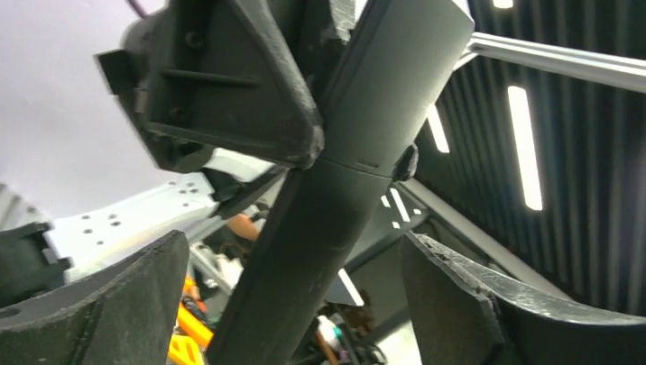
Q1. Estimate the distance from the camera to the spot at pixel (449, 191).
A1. 188.4 inches

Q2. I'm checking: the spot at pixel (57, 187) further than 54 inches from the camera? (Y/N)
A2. N

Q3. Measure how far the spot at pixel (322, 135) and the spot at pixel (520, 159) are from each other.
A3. 132.9 inches

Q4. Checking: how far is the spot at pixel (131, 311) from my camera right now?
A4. 3.4 inches

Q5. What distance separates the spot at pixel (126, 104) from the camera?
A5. 11.0 inches

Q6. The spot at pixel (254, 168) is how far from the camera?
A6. 19.3 inches

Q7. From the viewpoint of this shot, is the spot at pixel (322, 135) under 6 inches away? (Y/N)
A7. Y

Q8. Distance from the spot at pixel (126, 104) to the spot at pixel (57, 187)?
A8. 19.9 inches

